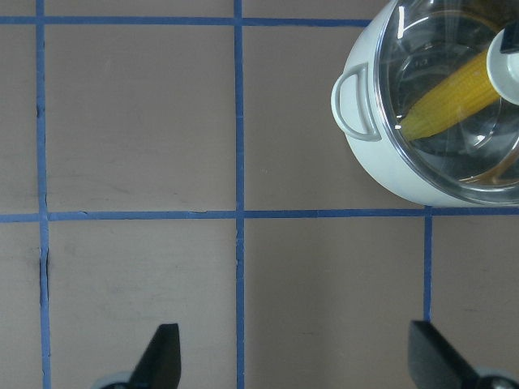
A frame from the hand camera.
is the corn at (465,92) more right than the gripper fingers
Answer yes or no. Yes.
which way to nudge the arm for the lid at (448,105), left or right Right.
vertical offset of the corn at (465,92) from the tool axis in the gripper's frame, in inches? Up by 6 inches.
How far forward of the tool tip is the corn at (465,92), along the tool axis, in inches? ~10 inches.
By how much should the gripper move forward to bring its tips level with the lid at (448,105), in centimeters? ~25 centimeters.
